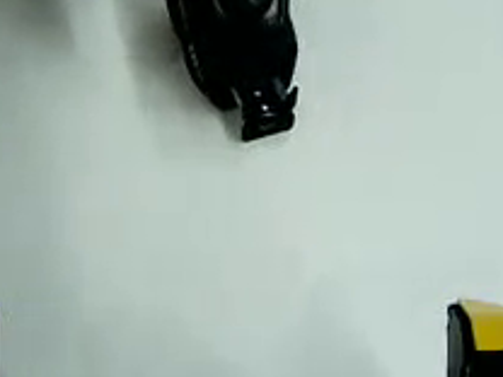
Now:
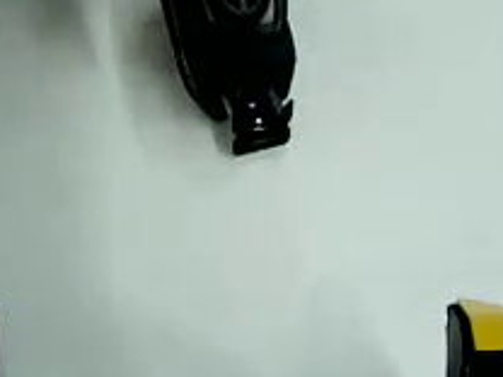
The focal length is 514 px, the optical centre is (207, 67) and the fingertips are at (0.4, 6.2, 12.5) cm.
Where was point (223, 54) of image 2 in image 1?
[230, 46]
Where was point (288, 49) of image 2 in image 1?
[290, 42]
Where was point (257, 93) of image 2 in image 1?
[262, 82]
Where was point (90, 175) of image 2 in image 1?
[89, 170]
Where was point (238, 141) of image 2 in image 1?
[246, 127]
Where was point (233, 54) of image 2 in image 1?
[239, 46]
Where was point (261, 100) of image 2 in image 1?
[266, 88]
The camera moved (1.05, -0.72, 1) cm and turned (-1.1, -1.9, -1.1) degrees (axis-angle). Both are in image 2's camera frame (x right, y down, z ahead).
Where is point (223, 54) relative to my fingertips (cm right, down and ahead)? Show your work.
Same point in image 1: (230, 46)
Lens distortion: small
With the camera's turn undone = (230, 46) rotated by (1.1, 1.9, 1.1) degrees = (248, 37)
Disparity in x = 248 - 223 = 25 px
Pixels from centre = 248 - 207 = 41 px
Depth = (focal length * move right - pixels from centre * move ahead) / disparity = (514 * 1.05 - 41 * 1) / 25 = (539.7 - 41) / 25 = 498.7 / 25 = 19.9 cm
Right of the camera = (x - centre x) * depth / focal length = (223 - 207) * 19.9 / 514 = 0.6 cm
Down from the camera = (y - centre y) * depth / focal length = (54 - 67) * 19.9 / 514 = -0.5 cm
From the fingertips = (right, down, depth) - fingertips = (0.6, -0.5, 19.9) - (0.4, 6.2, 12.5) = (0.2, -6.7, 7.4) cm
If I closed now, would that point be between the fingertips? no
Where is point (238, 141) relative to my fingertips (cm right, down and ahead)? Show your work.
Same point in image 1: (246, 127)
Lens distortion: small
With the camera's turn undone = (246, 127) rotated by (1.1, 1.9, 1.1) degrees = (262, 118)
Disparity in x = 262 - 238 = 24 px
Pixels from centre = 262 - 207 = 55 px
Depth = (focal length * move right - pixels from centre * move ahead) / disparity = (514 * 1.05 - 55 * 1) / 24 = (539.7 - 55) / 24 = 484.7 / 24 = 20.2 cm
Right of the camera = (x - centre x) * depth / focal length = (238 - 207) * 20.2 / 514 = 1.2 cm
Down from the camera = (y - centre y) * depth / focal length = (141 - 67) * 20.2 / 514 = 2.9 cm
From the fingertips = (right, down, depth) - fingertips = (1.2, 2.9, 20.2) - (0.4, 6.2, 12.5) = (0.8, -3.3, 7.7) cm
If I closed now, would that point be between the fingertips? no
